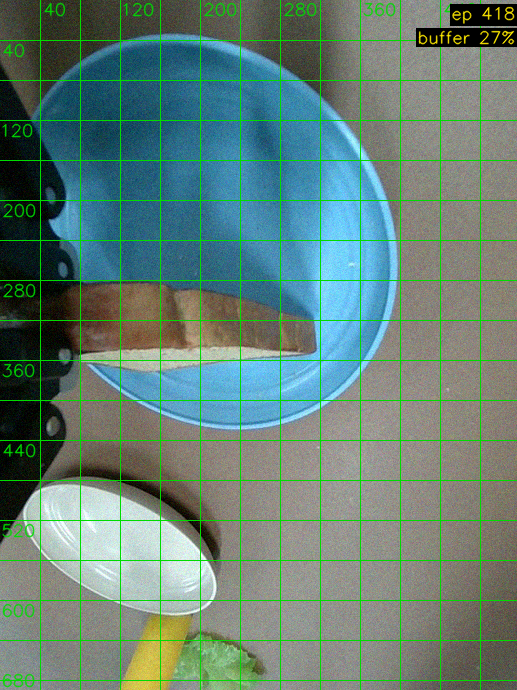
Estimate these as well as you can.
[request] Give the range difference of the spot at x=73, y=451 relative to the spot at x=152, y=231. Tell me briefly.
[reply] Looks like 0.141 meters.
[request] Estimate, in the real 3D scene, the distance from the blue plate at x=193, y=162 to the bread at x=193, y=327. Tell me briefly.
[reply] Straight line: 0.112 meters.
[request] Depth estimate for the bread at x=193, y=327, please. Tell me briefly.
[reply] It's 0.124 meters away.
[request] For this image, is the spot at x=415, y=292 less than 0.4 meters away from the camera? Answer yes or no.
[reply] Yes.
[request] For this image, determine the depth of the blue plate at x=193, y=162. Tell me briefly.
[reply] The depth is 0.199 meters.
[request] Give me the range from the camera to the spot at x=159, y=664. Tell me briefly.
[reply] Approximately 0.439 meters.
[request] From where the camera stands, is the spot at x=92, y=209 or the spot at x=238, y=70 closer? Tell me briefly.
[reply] The spot at x=238, y=70, by the look of it.
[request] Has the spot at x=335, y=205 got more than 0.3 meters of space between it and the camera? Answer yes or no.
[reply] No.
